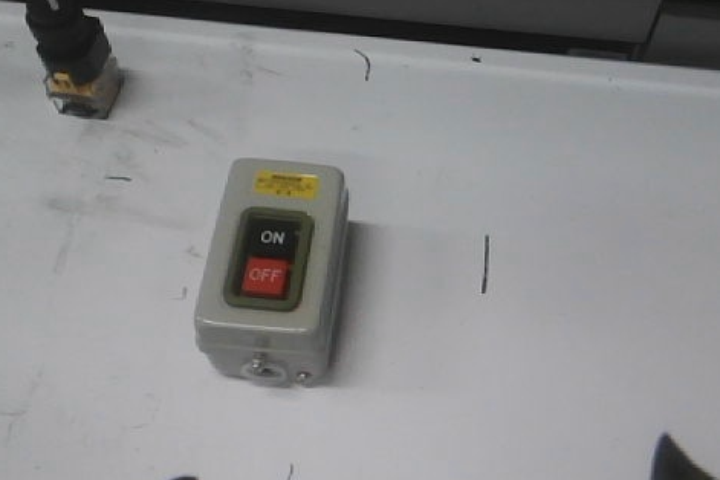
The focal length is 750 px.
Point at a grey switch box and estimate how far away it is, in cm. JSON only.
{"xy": [268, 291], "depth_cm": 32.5}
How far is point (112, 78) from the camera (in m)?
0.43
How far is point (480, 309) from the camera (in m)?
0.39
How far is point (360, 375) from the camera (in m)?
0.37
